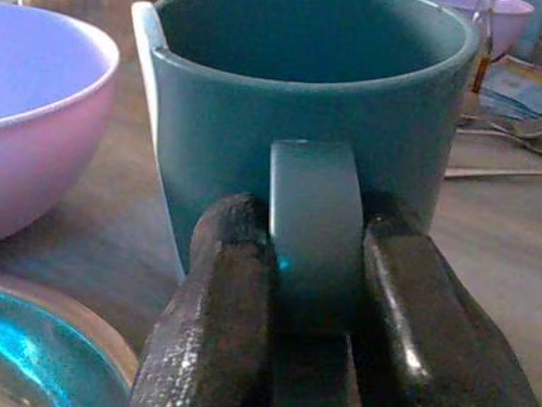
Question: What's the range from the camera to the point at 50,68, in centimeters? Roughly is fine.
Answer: 21 centimeters

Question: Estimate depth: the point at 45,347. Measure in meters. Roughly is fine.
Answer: 0.13 meters

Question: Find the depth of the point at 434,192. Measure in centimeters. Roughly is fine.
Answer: 12 centimeters

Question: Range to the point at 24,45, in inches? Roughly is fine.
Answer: 9 inches

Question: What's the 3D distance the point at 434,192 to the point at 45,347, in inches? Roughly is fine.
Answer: 4 inches

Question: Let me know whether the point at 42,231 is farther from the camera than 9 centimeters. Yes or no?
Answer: yes

